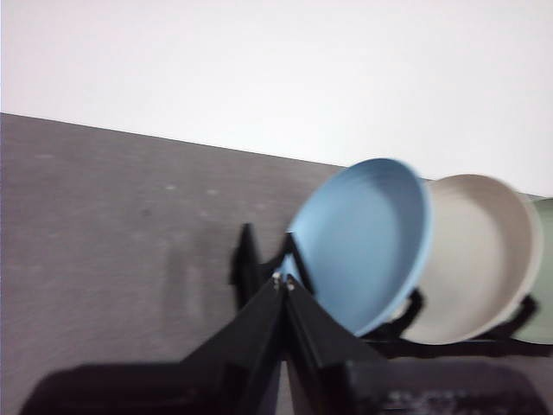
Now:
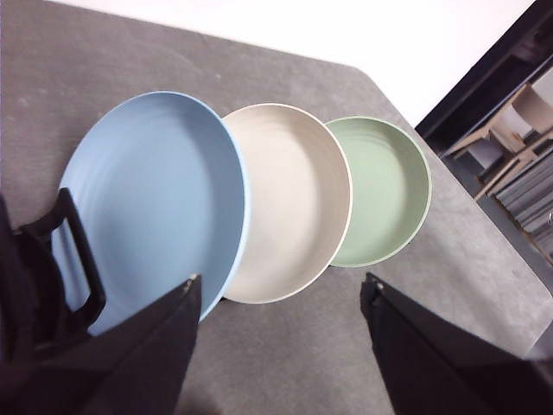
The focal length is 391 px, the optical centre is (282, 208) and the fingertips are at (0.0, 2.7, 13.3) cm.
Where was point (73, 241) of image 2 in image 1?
[296, 266]
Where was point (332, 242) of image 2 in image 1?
[514, 286]
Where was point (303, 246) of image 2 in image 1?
[488, 295]
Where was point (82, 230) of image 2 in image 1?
[303, 257]
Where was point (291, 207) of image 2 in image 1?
[476, 260]
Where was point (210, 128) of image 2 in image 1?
[403, 182]
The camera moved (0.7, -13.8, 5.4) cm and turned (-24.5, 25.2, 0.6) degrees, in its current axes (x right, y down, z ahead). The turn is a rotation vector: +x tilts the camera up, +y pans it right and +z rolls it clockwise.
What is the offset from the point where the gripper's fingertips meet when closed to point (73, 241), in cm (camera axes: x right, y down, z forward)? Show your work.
Same point in image 1: (296, 266)
Lens distortion: small
Corrected for the turn = (296, 266) rotated by (24.5, -25.2, -0.6) degrees = (109, 91)
Shift in y = 91 - 241 = -150 px
Pixels from centre = 91 - 208 = -117 px
Depth = (focal length × move down - pixels from centre × move ahead) / shift = (391 × (-13.8) - (-117) × 5.4) / (-150) = (-5395.8 - (-631.8)) / (-150) = -4764 / (-150) = 31.8 cm
Right of the camera ≈ -16.8 cm
Down from the camera ≈ 2.7 cm
Offset = (right, down, depth) - fingertips = (-16.8, 2.7, 31.8) - (0.0, 2.7, 13.3) = (-16.8, 0.0, 18.5) cm
Between the fingers? no
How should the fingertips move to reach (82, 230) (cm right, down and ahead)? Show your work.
Same point in image 1: (303, 257)
Lens distortion: small
Corrected for the turn = (303, 257) rotated by (24.5, -25.2, -0.6) degrees = (117, 81)
Shift in y = 81 - 230 = -149 px
Pixels from centre = 81 - 208 = -127 px
Depth = (focal length × move down - pixels from centre × move ahead) / shift = (391 × (-13.8) - (-127) × 5.4) / (-149) = (-5395.8 - (-685.8)) / (-149) = -4710 / (-149) = 31.6 cm
Right of the camera ≈ -16.0 cm
Down from the camera ≈ 1.8 cm
Offset = (right, down, depth) - fingertips = (-16.0, 1.8, 31.6) - (0.0, 2.7, 13.3) = (-16.0, -0.9, 18.3) cm
Between the fingers? no
